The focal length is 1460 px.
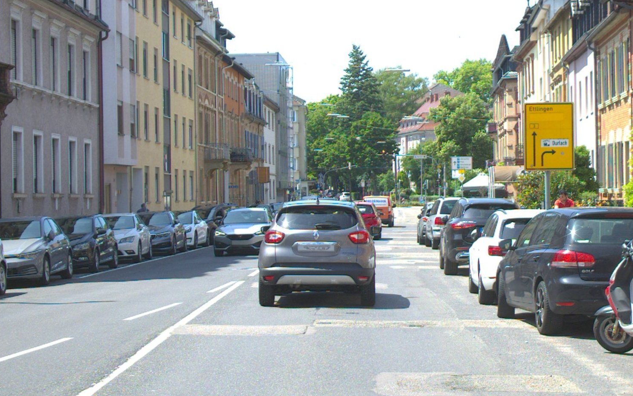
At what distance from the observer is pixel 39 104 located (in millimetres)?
44834

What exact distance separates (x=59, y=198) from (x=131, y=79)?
34.5 feet

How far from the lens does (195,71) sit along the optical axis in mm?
76870

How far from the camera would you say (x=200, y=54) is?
7940 centimetres

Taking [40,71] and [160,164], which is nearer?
[40,71]

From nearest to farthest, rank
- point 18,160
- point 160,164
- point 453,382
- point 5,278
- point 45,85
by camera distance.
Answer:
point 453,382 → point 5,278 → point 18,160 → point 45,85 → point 160,164

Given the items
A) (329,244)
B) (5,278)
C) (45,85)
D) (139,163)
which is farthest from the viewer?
(139,163)

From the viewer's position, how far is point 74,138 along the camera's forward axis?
49.2 metres

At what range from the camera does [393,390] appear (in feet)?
41.3

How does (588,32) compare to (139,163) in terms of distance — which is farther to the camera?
(588,32)

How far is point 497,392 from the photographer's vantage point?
12.4m

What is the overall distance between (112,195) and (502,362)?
41177mm

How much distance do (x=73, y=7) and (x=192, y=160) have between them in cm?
2753

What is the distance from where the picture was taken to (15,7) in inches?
1662

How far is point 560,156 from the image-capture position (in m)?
44.3

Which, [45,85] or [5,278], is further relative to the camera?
[45,85]

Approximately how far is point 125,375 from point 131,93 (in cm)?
4325

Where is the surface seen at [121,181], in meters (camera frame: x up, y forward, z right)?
(0.63, 56.88, -7.59)

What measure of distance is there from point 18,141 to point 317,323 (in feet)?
78.4

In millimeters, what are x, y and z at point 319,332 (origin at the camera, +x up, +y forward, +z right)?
(-1693, 18525, 41)

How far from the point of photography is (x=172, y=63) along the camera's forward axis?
229 ft

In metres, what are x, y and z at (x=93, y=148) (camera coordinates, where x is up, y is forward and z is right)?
(1.77, 52.11, -7.92)

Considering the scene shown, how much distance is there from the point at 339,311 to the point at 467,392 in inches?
390
